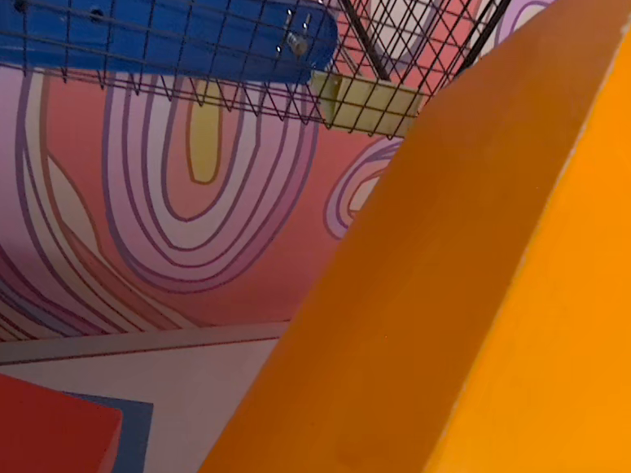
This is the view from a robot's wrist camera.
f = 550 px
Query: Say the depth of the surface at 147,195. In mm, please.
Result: 492
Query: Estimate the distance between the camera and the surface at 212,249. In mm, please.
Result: 552
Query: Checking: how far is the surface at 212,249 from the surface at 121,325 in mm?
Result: 126
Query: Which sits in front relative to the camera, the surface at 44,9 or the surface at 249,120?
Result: surface at 44,9
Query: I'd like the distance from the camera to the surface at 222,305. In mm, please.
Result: 609
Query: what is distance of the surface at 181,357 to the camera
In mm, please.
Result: 578
